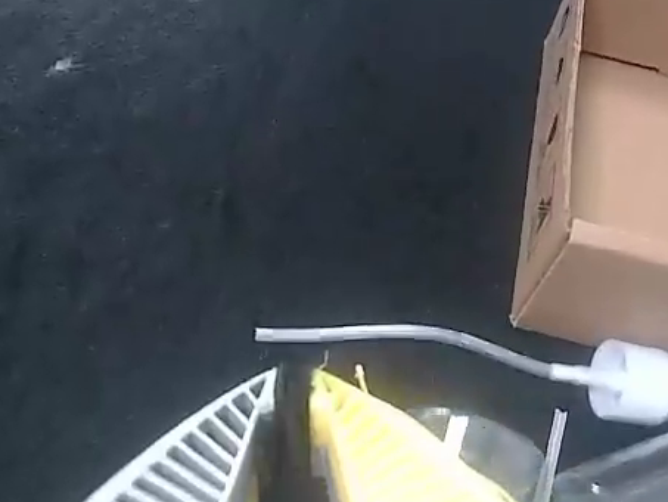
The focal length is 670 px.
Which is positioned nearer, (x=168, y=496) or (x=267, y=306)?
(x=168, y=496)

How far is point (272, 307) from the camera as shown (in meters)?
0.227

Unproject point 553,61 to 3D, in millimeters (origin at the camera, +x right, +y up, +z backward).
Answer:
(93, 80, -283)

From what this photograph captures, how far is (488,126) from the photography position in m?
0.286

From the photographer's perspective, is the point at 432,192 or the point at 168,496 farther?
the point at 432,192

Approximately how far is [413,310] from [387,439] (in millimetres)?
120

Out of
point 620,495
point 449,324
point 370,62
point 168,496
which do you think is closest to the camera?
point 168,496

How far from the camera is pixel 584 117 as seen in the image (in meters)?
0.280

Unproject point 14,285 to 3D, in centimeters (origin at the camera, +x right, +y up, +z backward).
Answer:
(-10.9, -1.2, -23.1)

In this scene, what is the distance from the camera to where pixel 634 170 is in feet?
0.872

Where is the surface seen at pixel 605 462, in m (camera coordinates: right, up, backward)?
(0.077, -0.060, -0.186)

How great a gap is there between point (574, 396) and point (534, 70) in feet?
0.534

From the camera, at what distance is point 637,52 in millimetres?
293

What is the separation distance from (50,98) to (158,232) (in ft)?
0.276

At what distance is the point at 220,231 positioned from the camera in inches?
9.65

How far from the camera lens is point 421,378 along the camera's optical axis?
0.708ft

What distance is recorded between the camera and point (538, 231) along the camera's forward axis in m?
0.222

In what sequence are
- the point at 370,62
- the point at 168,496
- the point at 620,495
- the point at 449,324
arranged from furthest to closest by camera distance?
the point at 370,62
the point at 449,324
the point at 620,495
the point at 168,496

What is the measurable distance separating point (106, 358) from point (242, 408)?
11.0 cm

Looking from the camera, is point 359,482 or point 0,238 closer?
point 359,482

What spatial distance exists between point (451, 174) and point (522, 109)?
54 millimetres

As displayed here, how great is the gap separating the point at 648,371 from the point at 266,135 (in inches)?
6.51

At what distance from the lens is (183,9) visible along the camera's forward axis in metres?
0.315
